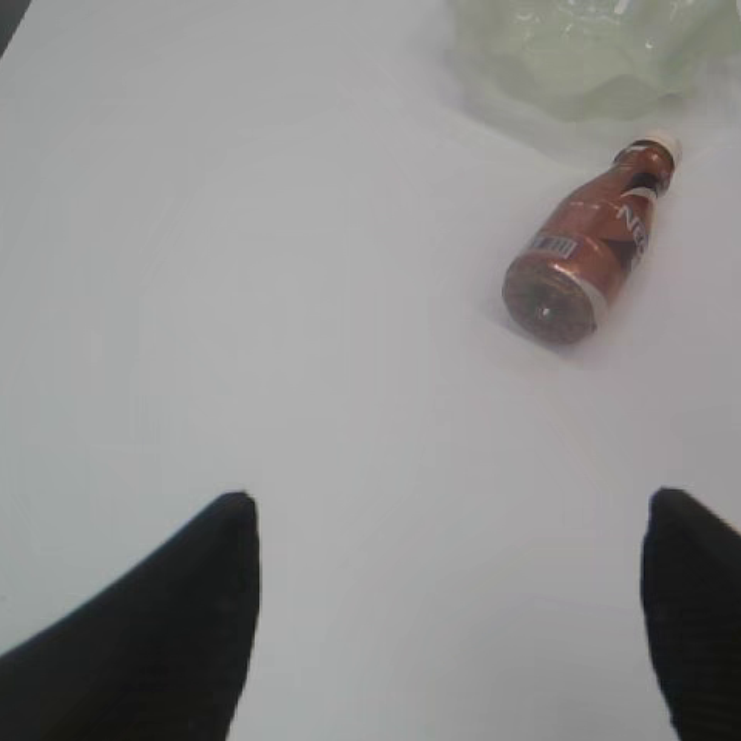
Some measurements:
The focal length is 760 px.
The real-world width of the brown plastic coffee bottle located at <570, 274> is close to 52 mm.
